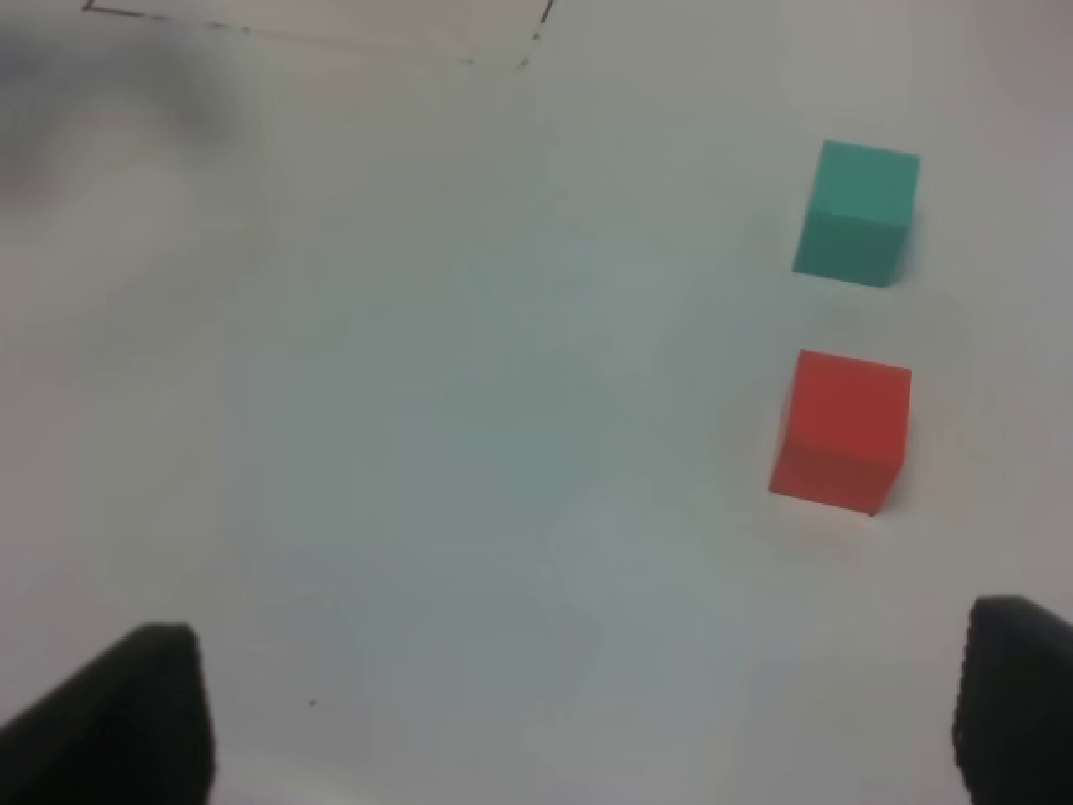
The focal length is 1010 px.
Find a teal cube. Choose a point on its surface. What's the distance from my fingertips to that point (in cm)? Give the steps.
Where the fingertips would meet: at (572, 668), depth ~ 12.0 cm
Teal cube: at (859, 218), depth ~ 40.6 cm
Ahead = object depth - fingertip depth = 40.6 - 12.0 = 28.6 cm
Right of the fingertips ~ 12.5 cm
Down from the fingertips ~ -10.6 cm
Distance = sqrt(ahead**2 + right**2 + down**2) = sqrt(28.6**2 + 12.5**2 + (-10.6)**2) = 33.0 cm
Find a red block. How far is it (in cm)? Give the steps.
Pixel: (847, 423)
Edges: (829, 503), (861, 361)
Span in pixels = sqrt((861 - 829)**2 + (503 - 361)**2) = 146 px
True span ~ 5.2 cm
Depth = focal length * true span / span in pixels = 1010 * 5.2 / 146 = 36.0 cm
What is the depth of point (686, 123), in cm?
49.2
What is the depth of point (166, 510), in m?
0.38
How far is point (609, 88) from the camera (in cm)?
50.8
